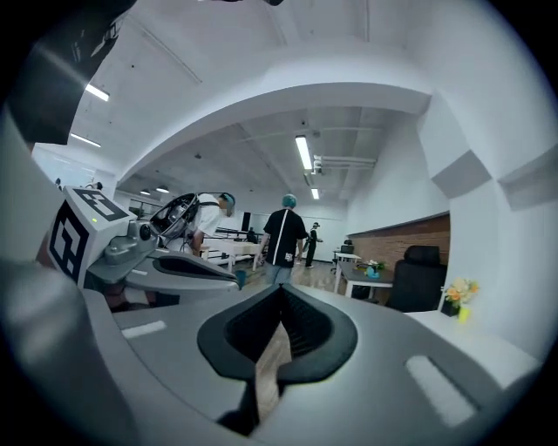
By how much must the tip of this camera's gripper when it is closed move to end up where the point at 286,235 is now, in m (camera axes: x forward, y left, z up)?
(1.406, -0.074, -0.128)

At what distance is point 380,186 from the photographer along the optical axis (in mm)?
2017

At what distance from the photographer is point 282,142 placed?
2.910m

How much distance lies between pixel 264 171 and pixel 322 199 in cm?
279.9

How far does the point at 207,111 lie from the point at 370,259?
12.023 feet

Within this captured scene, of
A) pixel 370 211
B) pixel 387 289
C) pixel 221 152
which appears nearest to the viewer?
pixel 387 289

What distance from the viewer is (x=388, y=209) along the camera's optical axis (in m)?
1.705

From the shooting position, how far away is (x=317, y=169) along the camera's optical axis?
3.027 meters

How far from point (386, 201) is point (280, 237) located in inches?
71.14

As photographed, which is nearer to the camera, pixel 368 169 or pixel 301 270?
pixel 368 169

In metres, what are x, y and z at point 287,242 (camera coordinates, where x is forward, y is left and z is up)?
(1.507, -0.077, -0.262)

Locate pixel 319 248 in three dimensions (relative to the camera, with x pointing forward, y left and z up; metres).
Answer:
(5.558, -1.702, -1.258)

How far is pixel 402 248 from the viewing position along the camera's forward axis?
138.6 cm

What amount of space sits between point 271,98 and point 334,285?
11.774 feet

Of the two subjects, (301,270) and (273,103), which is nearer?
(273,103)

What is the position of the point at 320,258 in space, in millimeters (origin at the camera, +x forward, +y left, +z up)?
(5494, -1737, -1676)

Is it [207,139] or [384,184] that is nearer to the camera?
[384,184]

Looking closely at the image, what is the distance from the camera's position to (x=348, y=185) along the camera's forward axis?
4.104 metres

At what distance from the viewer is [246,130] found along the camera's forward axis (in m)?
2.627

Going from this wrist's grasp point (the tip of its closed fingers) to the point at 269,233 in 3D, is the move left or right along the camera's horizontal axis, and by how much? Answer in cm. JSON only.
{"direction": "left", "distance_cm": 13.2}

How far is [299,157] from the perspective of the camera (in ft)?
11.177

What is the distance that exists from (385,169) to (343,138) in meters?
1.131

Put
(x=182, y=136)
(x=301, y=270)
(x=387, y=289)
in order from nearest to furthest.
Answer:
1. (x=182, y=136)
2. (x=387, y=289)
3. (x=301, y=270)

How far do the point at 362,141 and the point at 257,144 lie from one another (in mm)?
2433

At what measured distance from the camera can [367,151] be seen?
233.8 centimetres

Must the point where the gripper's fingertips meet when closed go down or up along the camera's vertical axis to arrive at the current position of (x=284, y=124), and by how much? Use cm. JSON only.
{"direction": "up", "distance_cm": 202.9}

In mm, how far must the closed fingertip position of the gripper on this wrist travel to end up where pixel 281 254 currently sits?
1425
